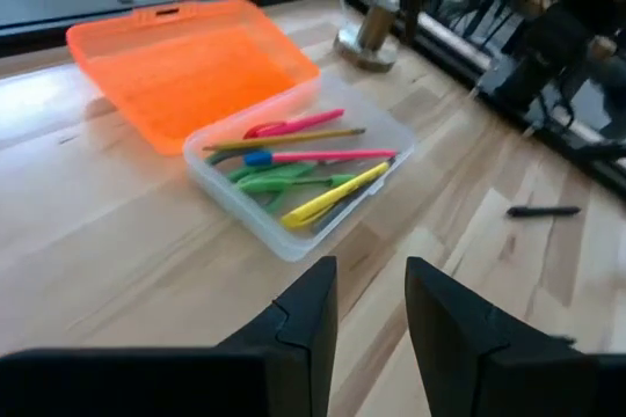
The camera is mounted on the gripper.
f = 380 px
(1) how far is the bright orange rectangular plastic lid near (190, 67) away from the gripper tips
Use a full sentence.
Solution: The bright orange rectangular plastic lid near (190, 67) is 35.5 centimeters away.
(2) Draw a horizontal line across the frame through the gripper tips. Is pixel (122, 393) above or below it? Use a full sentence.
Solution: In the frame, pixel (122, 393) is below the gripper tips.
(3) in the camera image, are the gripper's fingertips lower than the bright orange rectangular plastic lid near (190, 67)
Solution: Yes.
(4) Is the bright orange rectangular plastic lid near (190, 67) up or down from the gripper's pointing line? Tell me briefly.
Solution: Move the gripper up.
